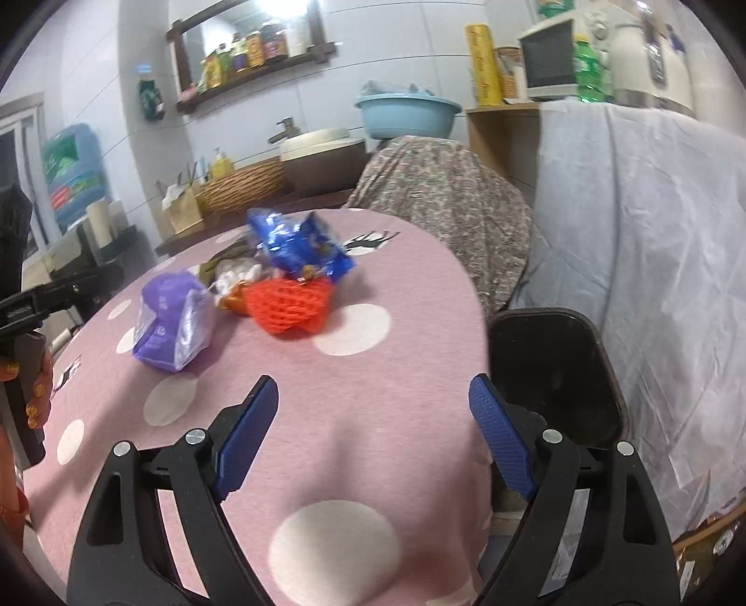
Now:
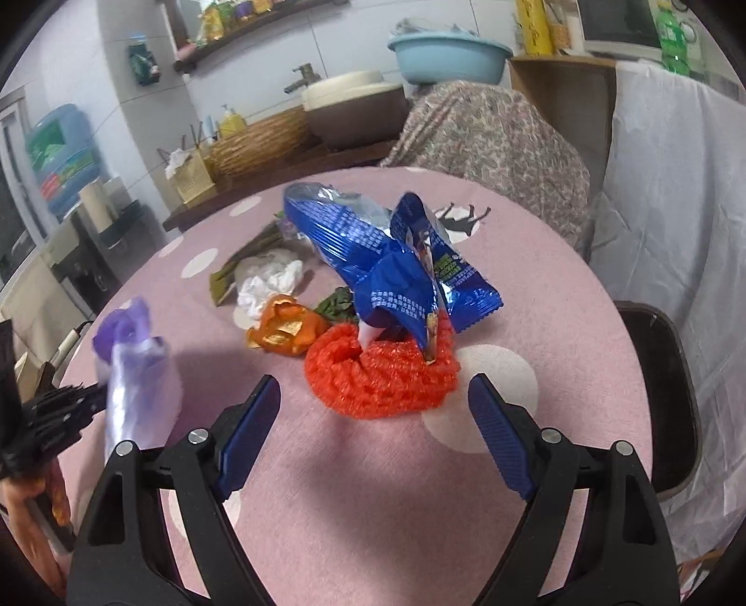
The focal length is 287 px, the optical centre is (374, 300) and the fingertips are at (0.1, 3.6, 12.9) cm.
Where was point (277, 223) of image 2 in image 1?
[247, 237]
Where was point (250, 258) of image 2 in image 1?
[227, 260]
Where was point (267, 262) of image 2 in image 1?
[239, 264]
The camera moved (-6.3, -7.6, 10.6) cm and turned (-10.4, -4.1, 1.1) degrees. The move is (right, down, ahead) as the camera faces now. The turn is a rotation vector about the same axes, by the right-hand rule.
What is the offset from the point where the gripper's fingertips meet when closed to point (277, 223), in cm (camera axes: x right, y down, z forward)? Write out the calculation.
In image 1: (247, 237)
Lens distortion: too large to triangulate
Depth ≈ 22.5 cm
Right of the camera ≈ -8.1 cm
Down from the camera ≈ -6.4 cm
From the fingertips = (right, down, depth) − fingertips = (-8.1, -6.4, 22.5) − (0.1, 3.6, 12.9) = (-8.2, -10.0, 9.6) cm
Between the fingers? no
